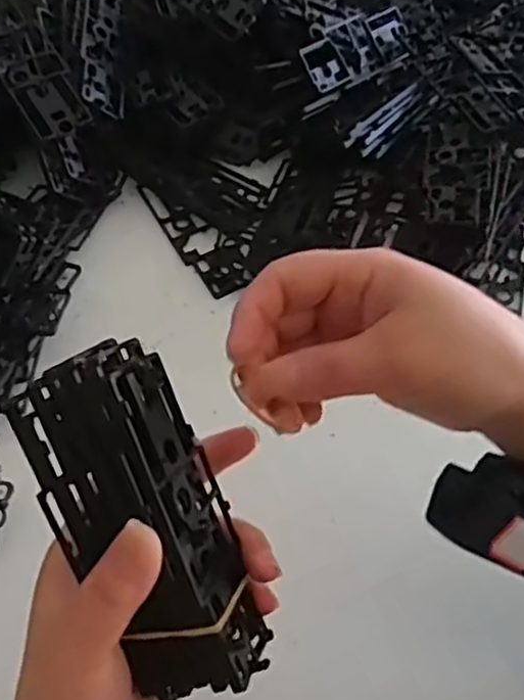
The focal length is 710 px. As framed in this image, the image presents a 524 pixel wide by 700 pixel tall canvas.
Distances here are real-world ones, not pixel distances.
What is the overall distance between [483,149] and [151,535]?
380mm

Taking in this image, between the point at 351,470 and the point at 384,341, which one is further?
the point at 351,470

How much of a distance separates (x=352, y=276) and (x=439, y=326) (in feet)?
0.123

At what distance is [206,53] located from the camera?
1.738 feet

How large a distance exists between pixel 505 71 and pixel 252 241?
0.247m

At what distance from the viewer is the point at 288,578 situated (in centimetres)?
41.2

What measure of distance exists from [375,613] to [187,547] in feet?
0.638

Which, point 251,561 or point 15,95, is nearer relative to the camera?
point 251,561

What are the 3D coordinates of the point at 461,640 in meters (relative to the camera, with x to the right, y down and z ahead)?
(0.108, 0.157, 0.392)

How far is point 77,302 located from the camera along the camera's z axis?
477mm

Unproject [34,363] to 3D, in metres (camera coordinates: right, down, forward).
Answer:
(-0.141, 0.008, 0.444)

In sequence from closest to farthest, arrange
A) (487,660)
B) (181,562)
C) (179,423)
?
(181,562)
(179,423)
(487,660)

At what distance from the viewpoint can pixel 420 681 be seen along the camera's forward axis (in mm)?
391

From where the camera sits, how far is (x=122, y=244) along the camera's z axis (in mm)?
504

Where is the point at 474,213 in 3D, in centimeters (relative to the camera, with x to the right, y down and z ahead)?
(13.8, -8.9, 45.5)

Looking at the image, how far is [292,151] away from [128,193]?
128mm

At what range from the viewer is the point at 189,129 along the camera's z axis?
1.692 feet

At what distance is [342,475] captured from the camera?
419mm

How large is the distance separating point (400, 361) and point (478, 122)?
0.323m

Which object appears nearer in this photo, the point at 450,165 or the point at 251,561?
the point at 251,561

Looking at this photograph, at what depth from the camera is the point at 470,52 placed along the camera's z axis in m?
0.544

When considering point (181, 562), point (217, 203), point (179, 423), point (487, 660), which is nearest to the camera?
point (181, 562)

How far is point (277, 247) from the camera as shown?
0.485 meters
